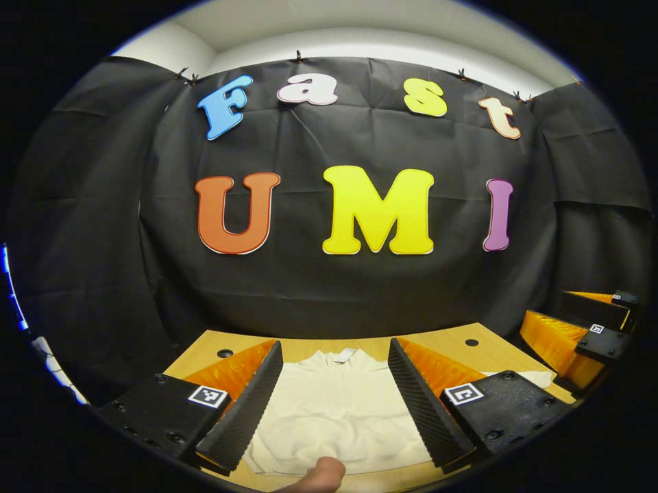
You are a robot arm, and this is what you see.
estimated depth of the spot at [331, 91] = 59.2 centimeters
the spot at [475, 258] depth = 61.2 centimeters
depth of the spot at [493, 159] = 58.3 centimeters
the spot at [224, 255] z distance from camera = 63.4 centimeters
